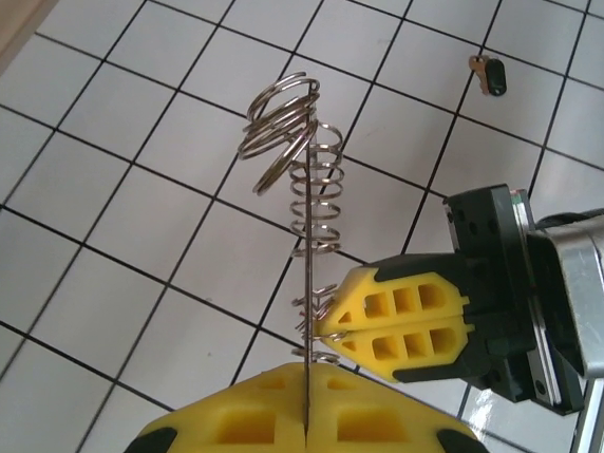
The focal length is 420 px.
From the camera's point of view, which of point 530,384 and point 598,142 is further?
point 598,142

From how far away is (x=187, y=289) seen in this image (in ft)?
1.345

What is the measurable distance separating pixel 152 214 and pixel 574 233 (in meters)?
0.392

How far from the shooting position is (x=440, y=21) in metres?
0.505

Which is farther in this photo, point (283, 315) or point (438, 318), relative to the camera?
point (283, 315)

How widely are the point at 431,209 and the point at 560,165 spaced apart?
0.153 metres

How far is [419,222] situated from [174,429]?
0.393 m

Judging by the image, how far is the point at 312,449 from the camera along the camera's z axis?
0.197 ft

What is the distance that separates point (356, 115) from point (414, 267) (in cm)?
32.3

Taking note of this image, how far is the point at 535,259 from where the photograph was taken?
15.9cm

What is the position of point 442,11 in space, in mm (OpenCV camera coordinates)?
(172, -263, 510)

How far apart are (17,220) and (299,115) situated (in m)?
0.445

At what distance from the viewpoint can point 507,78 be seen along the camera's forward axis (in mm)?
481

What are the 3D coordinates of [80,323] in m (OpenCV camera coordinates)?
(-0.214, 0.094, 0.400)

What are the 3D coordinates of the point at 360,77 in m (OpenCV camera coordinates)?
(0.068, -0.171, 0.482)

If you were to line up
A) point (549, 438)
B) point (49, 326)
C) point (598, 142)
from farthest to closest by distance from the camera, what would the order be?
1. point (598, 142)
2. point (49, 326)
3. point (549, 438)

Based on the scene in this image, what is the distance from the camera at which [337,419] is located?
6.9 cm

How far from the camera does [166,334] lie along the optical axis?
39.8 centimetres

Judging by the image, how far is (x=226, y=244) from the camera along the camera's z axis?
0.423 metres

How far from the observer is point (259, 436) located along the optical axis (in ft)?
0.235

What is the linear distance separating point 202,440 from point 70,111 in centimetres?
50.6

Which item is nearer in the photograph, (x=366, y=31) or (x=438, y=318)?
(x=438, y=318)

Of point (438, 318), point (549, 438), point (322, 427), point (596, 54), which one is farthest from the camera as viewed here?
point (596, 54)
